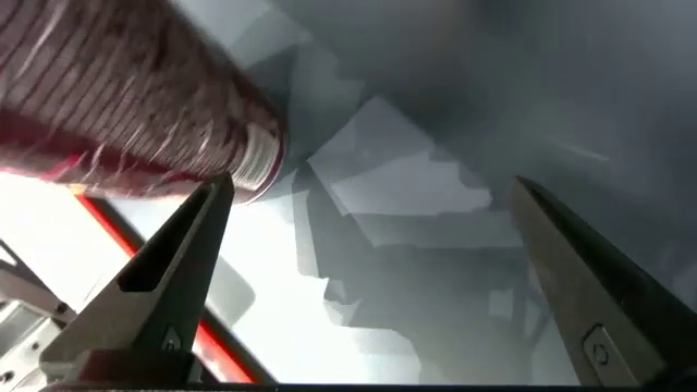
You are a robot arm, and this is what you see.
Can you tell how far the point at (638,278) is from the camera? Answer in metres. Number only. 0.077
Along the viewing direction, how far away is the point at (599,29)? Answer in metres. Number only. 0.193
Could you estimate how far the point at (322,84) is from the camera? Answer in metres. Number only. 0.202
